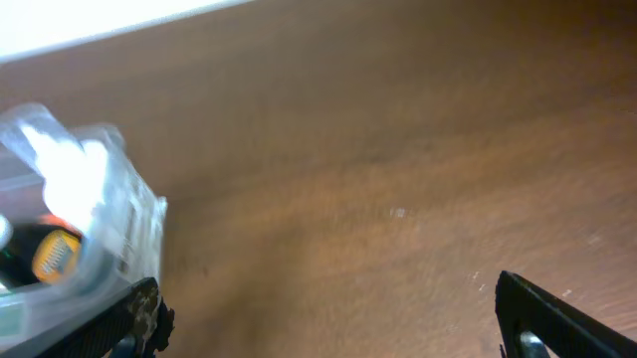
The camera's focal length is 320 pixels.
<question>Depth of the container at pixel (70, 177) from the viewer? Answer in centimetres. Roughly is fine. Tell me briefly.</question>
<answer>Maybe 22 centimetres.</answer>
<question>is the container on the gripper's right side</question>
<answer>Nope</answer>
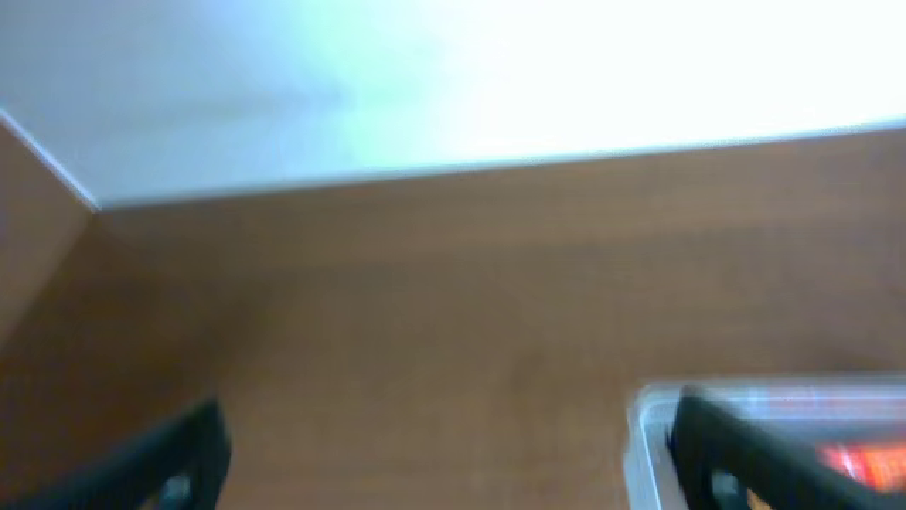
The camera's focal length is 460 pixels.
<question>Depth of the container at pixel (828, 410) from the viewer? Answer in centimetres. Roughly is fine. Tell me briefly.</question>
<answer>Maybe 34 centimetres.</answer>
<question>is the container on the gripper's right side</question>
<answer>Yep</answer>
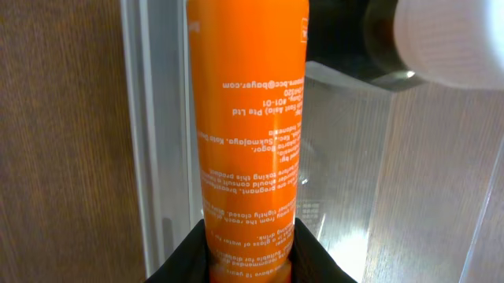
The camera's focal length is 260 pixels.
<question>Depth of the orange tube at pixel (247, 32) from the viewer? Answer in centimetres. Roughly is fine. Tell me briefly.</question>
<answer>Maybe 5 centimetres.</answer>
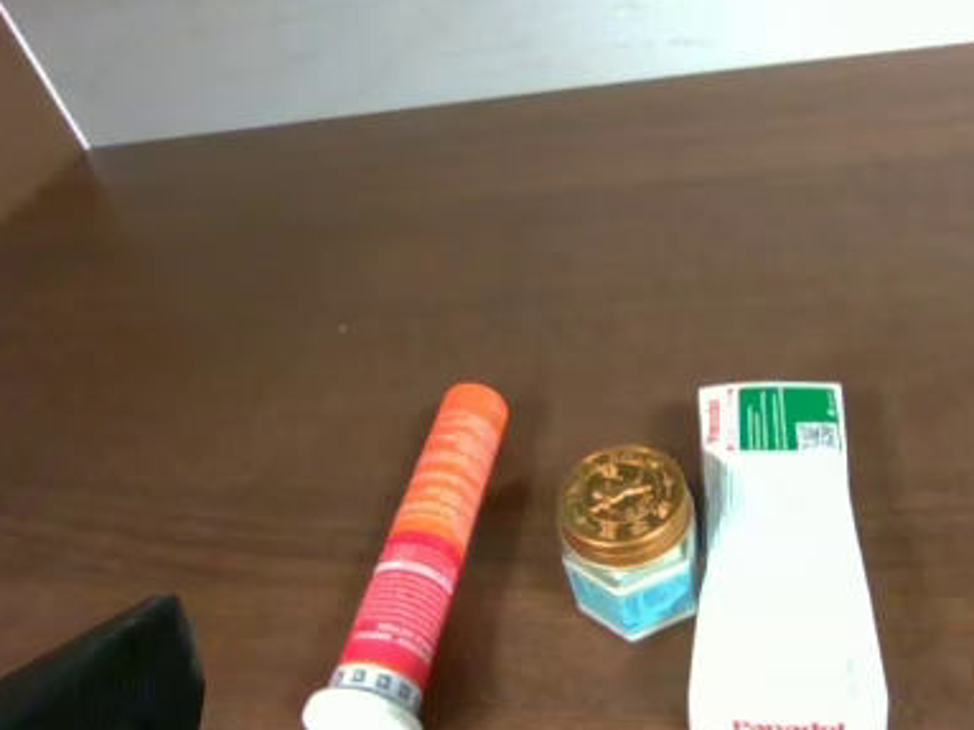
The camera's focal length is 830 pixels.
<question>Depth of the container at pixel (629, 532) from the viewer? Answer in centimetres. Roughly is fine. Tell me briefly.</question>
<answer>Maybe 24 centimetres.</answer>
